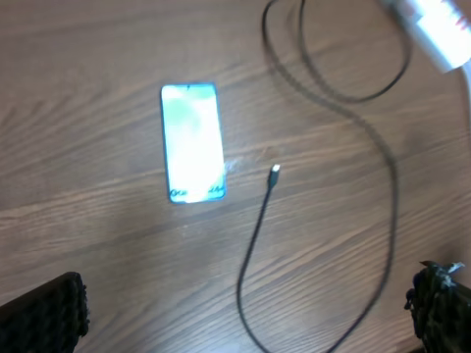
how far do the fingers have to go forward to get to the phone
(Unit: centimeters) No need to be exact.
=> 34
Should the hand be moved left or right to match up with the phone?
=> left
